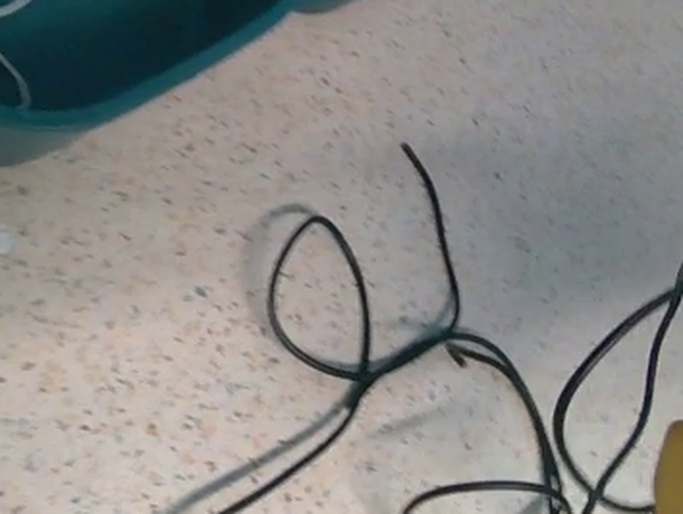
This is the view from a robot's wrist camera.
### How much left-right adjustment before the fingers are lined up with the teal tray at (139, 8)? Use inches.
About 3in left, I think.

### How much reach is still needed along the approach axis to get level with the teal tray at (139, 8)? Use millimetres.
Approximately 231mm.

